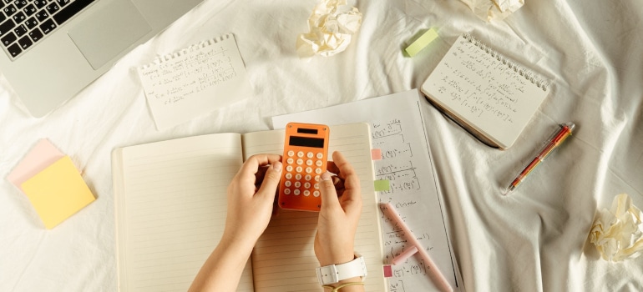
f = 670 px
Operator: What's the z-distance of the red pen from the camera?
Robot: Approximately 0.926 metres
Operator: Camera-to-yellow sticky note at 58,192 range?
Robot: Approximately 0.956 metres
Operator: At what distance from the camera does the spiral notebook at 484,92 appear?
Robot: Approximately 0.955 metres
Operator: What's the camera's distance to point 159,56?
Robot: Approximately 0.993 metres
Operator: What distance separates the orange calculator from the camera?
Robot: Approximately 0.894 metres
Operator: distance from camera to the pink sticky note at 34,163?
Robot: Approximately 0.968 metres
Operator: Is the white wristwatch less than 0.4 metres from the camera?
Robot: No
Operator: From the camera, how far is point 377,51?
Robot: Approximately 0.985 metres
